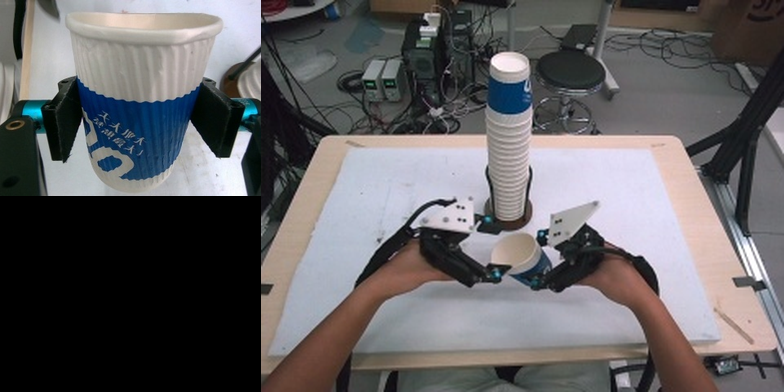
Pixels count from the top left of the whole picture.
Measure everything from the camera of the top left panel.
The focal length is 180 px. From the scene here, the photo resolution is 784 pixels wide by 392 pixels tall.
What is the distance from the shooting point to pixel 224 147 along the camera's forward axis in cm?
8.2

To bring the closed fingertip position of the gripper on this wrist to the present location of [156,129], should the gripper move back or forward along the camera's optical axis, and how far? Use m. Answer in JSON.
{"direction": "back", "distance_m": 0.034}

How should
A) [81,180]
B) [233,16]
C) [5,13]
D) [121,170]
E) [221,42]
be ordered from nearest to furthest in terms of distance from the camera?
[121,170] → [81,180] → [221,42] → [233,16] → [5,13]

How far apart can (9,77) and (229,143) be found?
34.9cm

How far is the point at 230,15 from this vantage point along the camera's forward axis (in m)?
0.324

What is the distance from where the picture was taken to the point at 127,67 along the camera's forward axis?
0.062 m

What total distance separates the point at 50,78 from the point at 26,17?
128 millimetres

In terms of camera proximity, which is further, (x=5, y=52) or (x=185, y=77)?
(x=5, y=52)

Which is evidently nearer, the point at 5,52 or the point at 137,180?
the point at 137,180

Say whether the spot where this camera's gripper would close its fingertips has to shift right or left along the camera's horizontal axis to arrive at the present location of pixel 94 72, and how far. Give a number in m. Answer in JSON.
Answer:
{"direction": "left", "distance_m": 0.017}

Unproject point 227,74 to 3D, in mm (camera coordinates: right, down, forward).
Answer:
(130, -32, 246)

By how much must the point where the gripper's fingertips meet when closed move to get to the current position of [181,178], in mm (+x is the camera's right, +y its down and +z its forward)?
(51, 78, 75)

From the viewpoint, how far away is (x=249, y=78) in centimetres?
21.6

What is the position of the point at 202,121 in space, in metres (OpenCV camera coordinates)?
(0.038, 0.012, 0.095)

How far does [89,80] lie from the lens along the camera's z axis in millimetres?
72

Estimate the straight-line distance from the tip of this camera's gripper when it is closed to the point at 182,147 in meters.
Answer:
0.117

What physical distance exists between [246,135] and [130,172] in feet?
0.618

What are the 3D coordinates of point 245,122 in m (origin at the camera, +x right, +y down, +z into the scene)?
(0.050, 0.011, 0.080)

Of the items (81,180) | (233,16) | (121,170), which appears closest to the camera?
(121,170)

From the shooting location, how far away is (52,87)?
0.718 ft

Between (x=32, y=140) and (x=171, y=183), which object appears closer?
(x=32, y=140)

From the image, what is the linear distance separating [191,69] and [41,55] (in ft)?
0.753

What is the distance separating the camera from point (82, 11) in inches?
11.37

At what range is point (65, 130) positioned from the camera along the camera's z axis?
8.1 centimetres

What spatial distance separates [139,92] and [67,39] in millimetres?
228

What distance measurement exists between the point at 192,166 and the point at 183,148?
20 millimetres

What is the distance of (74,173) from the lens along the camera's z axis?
6.99 inches
